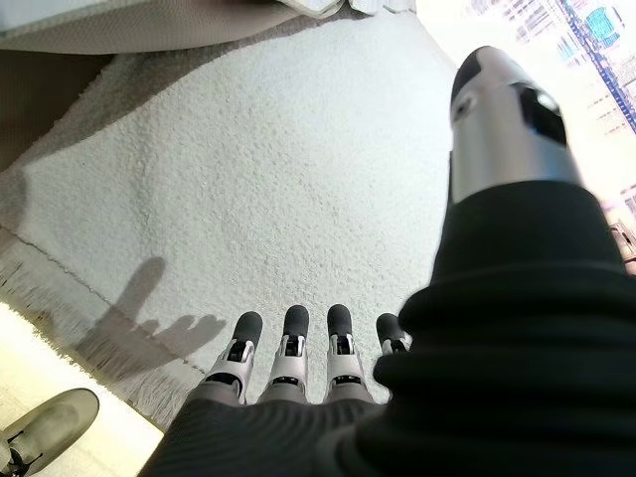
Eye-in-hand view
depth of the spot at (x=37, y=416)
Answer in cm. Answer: Approx. 37.9 cm.
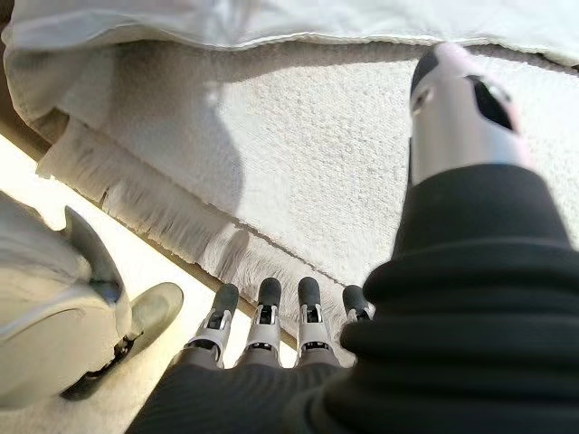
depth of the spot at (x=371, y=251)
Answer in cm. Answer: Approx. 31.0 cm.
